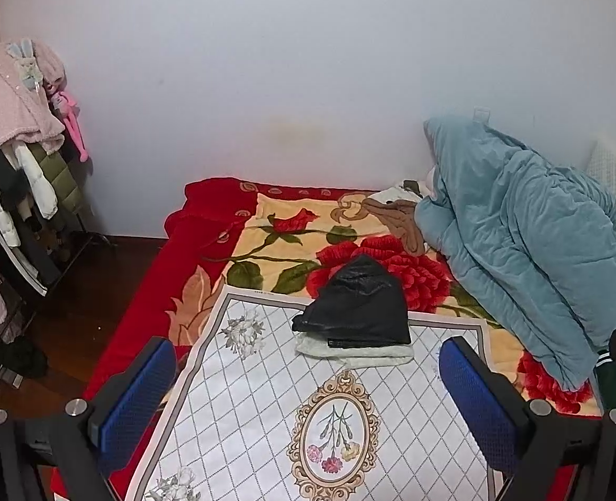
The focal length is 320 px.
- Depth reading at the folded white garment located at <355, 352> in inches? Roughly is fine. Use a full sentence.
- In camera coordinates, the folded white garment located at <355, 352> has a depth of 32 in.
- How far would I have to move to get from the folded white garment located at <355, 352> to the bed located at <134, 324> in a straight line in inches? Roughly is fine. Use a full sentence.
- The distance of the folded white garment located at <355, 352> from the bed located at <134, 324> is about 26 in.
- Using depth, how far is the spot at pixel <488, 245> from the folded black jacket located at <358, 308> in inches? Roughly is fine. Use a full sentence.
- As the crow flies, the spot at pixel <488, 245> to the folded black jacket located at <358, 308> is 20 in.
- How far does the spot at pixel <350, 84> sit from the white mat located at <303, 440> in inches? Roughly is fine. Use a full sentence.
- From the white mat located at <303, 440> to the spot at pixel <350, 84> it is 49 in.
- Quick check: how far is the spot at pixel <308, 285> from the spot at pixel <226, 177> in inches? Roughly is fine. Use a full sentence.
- The distance separating the spot at pixel <308, 285> and the spot at pixel <226, 177> is roughly 31 in.
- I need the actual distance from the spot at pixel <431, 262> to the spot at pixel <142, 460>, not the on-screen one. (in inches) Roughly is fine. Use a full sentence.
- A string stretched from the spot at pixel <431, 262> to the spot at pixel <142, 460> would measure 43 in.
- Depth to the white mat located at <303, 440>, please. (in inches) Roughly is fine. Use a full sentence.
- Seen from the camera, the white mat located at <303, 440> lies at a depth of 26 in.
